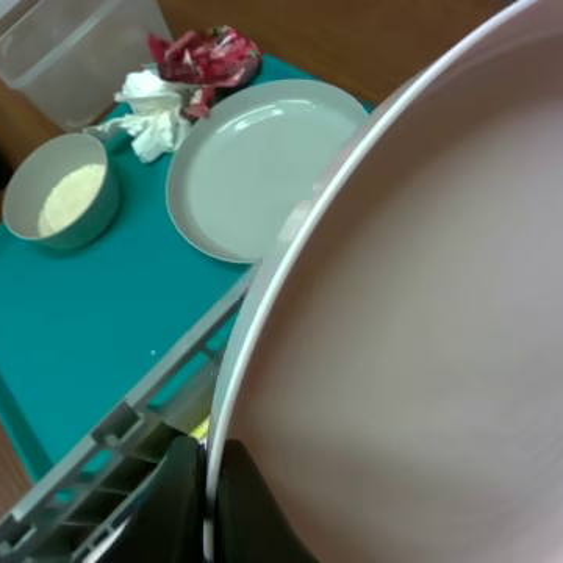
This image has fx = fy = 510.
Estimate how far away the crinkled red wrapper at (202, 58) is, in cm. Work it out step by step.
True span ≈ 7.8 cm
Opposite edges: (172, 80), (238, 33)
Apparent span = sqrt((238 - 172)^2 + (80 - 33)^2) = 81 px
Depth = focal length * true span / apparent span = 510 * 7.8 / 81 = 49.1 cm
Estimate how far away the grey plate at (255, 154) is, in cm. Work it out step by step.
True span ≈ 18.0 cm
Opposite edges: (193, 245), (310, 80)
Apparent span = sqrt((310 - 193)^2 + (245 - 80)^2) = 202 px
Depth = focal length * true span / apparent span = 510 * 18.0 / 202 = 45.4 cm
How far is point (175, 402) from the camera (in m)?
0.32
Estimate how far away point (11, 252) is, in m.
0.53
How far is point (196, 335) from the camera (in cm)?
29.8
